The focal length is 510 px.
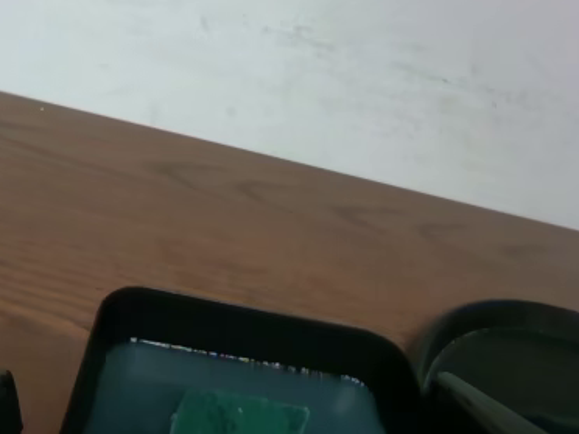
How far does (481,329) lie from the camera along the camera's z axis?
16.88 inches

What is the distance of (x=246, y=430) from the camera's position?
247mm

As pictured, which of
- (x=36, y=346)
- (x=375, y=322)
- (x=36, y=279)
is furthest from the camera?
(x=375, y=322)

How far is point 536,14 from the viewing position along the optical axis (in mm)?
564

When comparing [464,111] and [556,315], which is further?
[464,111]

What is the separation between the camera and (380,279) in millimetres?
459

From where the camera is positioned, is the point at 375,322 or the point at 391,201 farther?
the point at 391,201

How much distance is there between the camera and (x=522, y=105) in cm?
62.0

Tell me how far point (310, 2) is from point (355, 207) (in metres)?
0.218

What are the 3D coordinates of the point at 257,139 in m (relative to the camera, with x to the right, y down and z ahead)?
(-0.039, -0.091, 0.592)

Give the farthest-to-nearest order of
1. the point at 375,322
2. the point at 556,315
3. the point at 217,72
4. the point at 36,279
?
1. the point at 217,72
2. the point at 556,315
3. the point at 375,322
4. the point at 36,279

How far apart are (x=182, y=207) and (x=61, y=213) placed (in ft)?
0.359

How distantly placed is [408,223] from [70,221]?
356mm

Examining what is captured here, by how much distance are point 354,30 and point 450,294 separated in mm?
283

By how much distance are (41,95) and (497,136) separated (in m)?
0.530

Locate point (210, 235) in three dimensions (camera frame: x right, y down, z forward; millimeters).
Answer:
(-69, 16, 431)

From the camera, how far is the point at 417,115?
60.4 cm

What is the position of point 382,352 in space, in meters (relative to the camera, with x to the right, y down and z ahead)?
(0.058, 0.087, 0.335)

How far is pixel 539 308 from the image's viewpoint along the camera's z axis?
46.5 centimetres

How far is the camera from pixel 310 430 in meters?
0.295

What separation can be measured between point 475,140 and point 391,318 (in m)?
0.311

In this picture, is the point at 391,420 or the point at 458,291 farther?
the point at 458,291

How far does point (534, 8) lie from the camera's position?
0.560 metres
